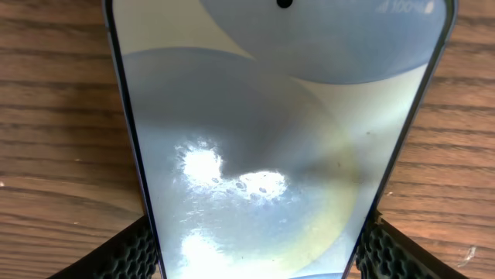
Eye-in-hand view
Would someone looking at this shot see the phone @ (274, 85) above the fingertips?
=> yes
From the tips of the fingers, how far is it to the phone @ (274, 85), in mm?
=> 57
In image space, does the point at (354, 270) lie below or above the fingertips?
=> below
